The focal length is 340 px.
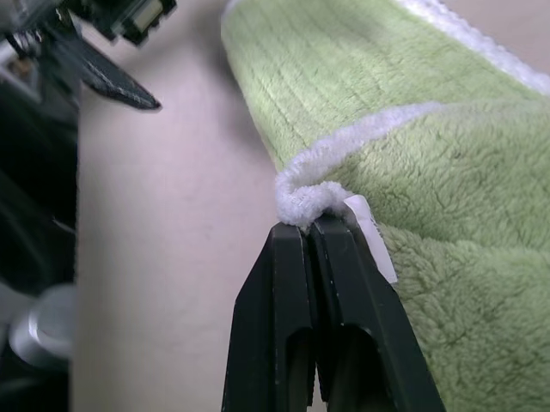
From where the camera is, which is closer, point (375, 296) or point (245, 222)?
point (375, 296)

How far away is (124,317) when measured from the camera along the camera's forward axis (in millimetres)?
168

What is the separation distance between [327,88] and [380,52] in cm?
2.9

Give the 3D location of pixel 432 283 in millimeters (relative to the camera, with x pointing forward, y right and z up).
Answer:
(81, 39, -19)

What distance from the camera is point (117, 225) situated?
200 millimetres

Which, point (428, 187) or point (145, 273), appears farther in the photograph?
point (145, 273)

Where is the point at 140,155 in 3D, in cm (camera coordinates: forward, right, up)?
(22.2, -8.5, 3.3)

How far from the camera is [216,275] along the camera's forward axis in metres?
0.159

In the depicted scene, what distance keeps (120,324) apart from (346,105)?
5.82 inches

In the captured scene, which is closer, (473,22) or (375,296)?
(375,296)

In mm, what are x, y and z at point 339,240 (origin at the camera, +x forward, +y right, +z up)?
(71, 14, -7)

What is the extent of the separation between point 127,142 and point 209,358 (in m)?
0.160

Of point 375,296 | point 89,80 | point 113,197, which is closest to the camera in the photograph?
point 375,296

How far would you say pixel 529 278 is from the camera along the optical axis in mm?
75

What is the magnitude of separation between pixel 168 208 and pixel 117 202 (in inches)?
1.68

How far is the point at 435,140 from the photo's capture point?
0.097 metres

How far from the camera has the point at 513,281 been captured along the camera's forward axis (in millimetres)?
75

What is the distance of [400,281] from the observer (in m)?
0.083

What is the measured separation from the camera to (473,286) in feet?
0.253

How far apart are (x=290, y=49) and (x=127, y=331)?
166 millimetres

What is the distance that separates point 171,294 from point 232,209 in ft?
0.167

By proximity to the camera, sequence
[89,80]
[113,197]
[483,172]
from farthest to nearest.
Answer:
[113,197], [89,80], [483,172]

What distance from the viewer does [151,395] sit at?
143 mm
